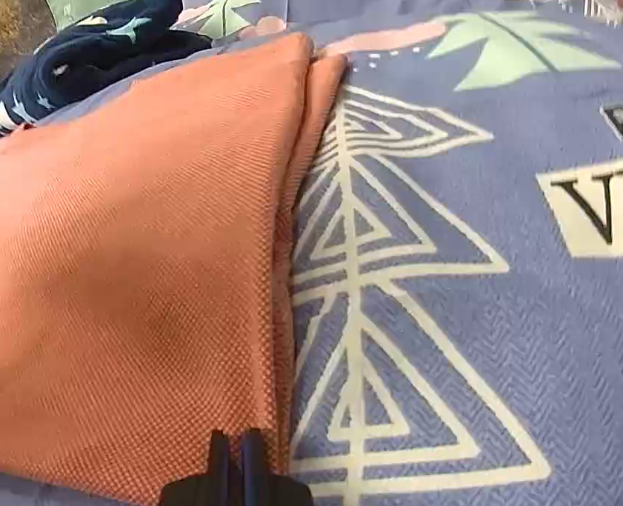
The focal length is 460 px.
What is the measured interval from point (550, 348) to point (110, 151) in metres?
0.226

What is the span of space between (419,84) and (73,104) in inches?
13.68

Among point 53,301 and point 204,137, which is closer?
point 53,301

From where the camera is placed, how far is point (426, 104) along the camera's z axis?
187 mm

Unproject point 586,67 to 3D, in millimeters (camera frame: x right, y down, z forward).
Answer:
(128, -89, 168)

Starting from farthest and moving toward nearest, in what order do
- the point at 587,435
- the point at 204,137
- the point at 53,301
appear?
the point at 204,137 > the point at 53,301 > the point at 587,435

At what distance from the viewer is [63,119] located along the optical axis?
1.174 feet

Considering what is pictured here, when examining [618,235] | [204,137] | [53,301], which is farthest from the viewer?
[204,137]

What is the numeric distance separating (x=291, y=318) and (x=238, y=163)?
0.070 m

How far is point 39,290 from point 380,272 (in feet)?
0.443

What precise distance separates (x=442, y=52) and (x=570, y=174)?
0.383 ft

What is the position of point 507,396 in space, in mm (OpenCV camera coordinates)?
(49, 33, 101)

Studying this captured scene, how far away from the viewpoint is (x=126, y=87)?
361mm

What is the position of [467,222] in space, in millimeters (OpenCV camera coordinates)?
(50, -11, 139)

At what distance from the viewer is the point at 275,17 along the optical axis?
54.1 centimetres

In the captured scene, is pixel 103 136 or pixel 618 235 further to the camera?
pixel 103 136

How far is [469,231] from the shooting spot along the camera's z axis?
13.7 cm

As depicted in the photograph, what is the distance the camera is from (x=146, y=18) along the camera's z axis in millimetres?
439

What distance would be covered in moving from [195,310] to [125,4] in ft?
1.634

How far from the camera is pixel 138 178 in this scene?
194 mm

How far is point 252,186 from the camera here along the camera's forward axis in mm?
160

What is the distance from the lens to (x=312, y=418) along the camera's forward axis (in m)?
0.112

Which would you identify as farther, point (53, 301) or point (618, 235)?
point (53, 301)
